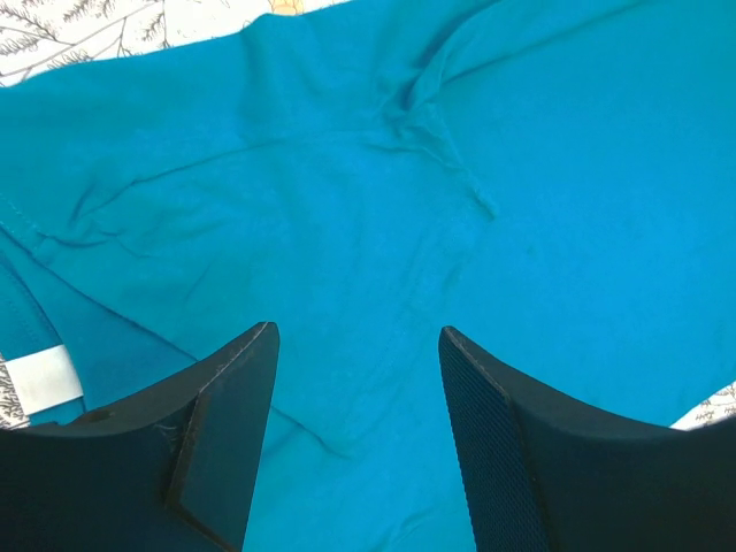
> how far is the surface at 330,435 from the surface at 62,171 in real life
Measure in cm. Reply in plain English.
Taking depth into account, the surface at 62,171 and the surface at 330,435 are 18.4 centimetres apart.
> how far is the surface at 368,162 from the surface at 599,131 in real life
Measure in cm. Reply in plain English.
Taking depth into account, the surface at 599,131 and the surface at 368,162 are 17.0 centimetres apart.
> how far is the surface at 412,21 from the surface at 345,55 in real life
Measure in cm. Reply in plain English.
Taking depth into account, the surface at 345,55 and the surface at 412,21 are 4.6 centimetres apart.
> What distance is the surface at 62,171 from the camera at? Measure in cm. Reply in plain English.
The camera's distance to the surface at 62,171 comes out to 19.7 centimetres.
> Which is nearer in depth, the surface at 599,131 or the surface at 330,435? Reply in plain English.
Of the surface at 599,131 and the surface at 330,435, the lower depth value goes to the surface at 330,435.
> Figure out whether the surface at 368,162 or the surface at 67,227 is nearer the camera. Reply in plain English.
Depth-wise, of the surface at 67,227 and the surface at 368,162, the nearer is the surface at 67,227.
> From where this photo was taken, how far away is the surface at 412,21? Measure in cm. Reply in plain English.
The depth of the surface at 412,21 is 24.7 centimetres.
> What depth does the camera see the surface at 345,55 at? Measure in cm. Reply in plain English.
The range from the camera to the surface at 345,55 is 23.5 centimetres.
